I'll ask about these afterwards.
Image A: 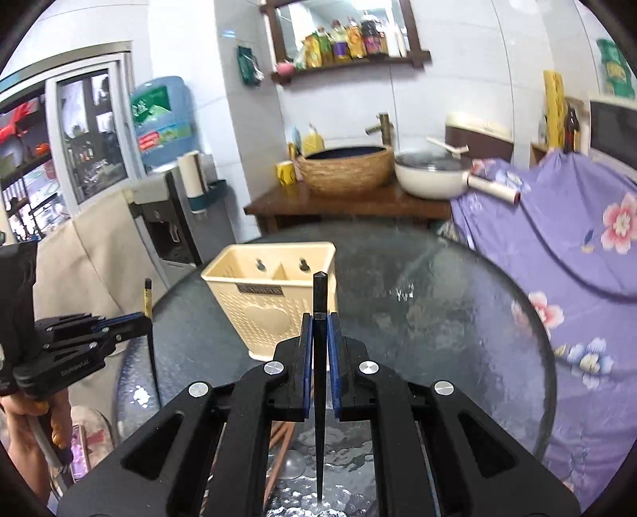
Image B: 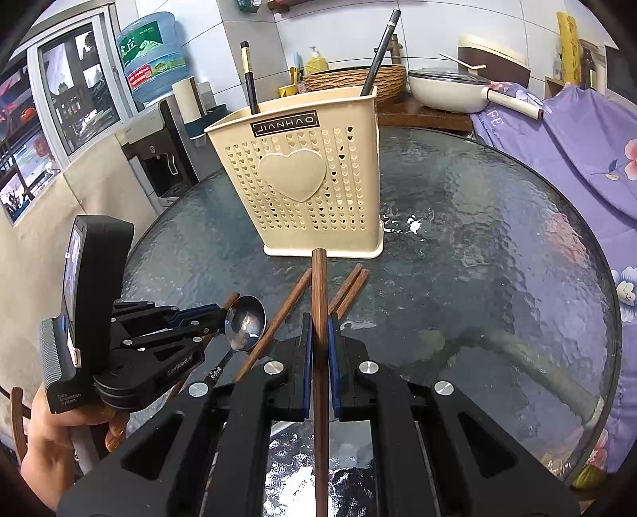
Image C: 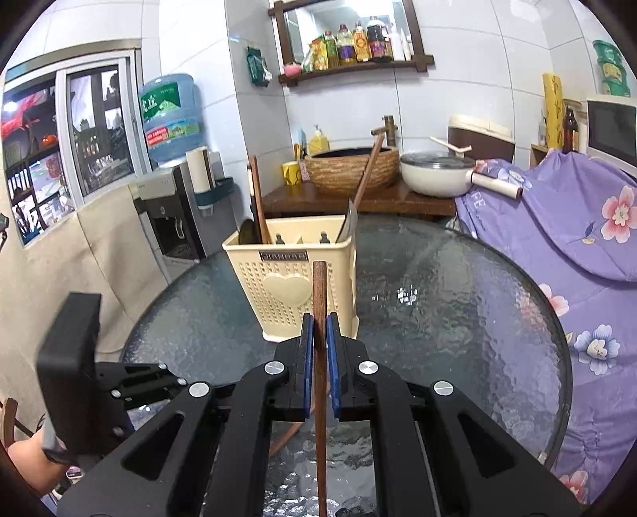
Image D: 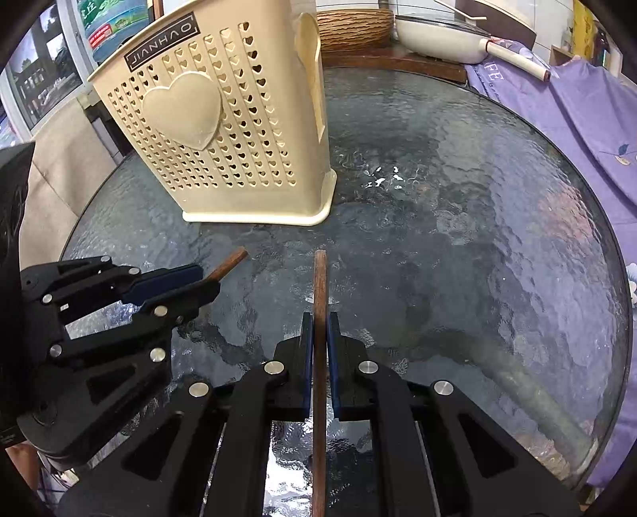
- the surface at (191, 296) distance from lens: 12.8 centimeters
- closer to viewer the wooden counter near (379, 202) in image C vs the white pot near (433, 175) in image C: the white pot
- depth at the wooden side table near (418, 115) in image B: 59.3 centimeters
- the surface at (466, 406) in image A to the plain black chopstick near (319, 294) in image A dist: 8.0 centimeters
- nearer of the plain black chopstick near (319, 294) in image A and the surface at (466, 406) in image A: the surface at (466, 406) in image A
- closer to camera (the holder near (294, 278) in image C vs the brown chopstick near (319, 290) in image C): the brown chopstick
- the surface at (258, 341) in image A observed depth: 31.3 centimeters
